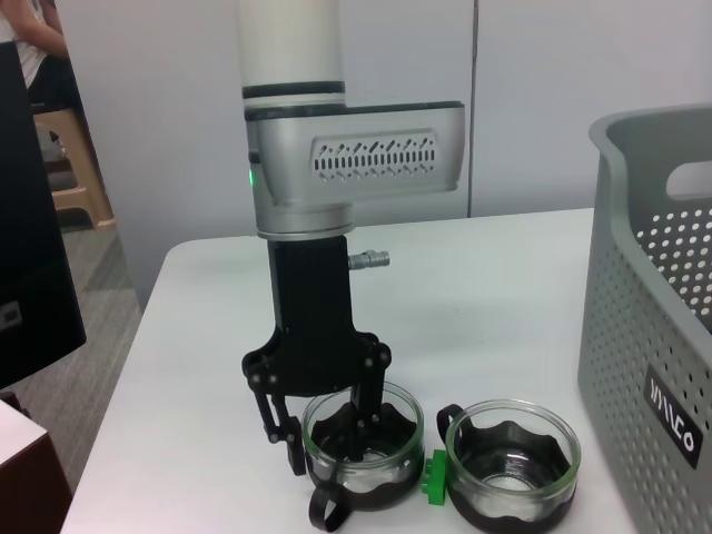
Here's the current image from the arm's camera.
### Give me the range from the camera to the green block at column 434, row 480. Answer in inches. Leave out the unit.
16.2

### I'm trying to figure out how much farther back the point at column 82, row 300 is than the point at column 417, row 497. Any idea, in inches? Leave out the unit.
61.5

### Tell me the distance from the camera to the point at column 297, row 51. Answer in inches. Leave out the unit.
12.2

